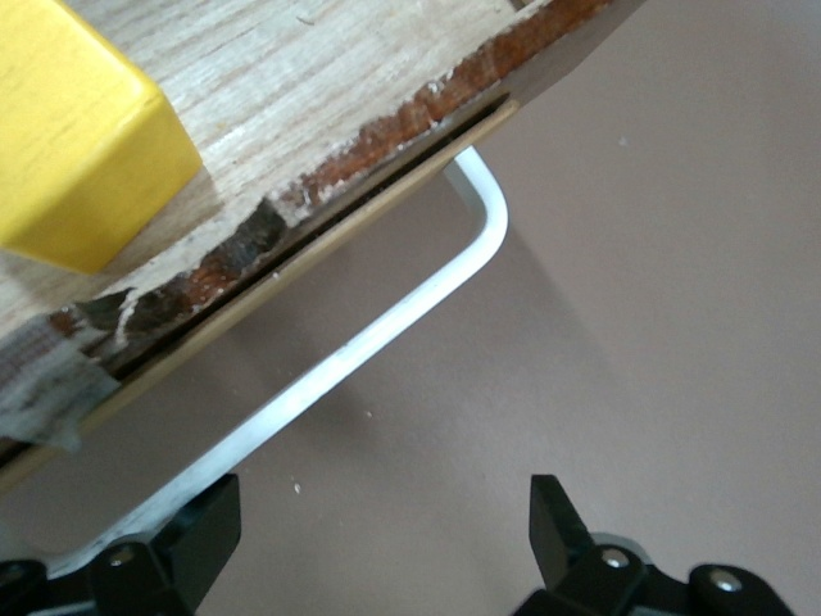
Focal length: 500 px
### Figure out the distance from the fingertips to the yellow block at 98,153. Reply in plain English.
Distance from the fingertips to the yellow block at 98,153: 127 millimeters.

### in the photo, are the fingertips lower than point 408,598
No.

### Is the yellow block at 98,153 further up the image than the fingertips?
Yes.

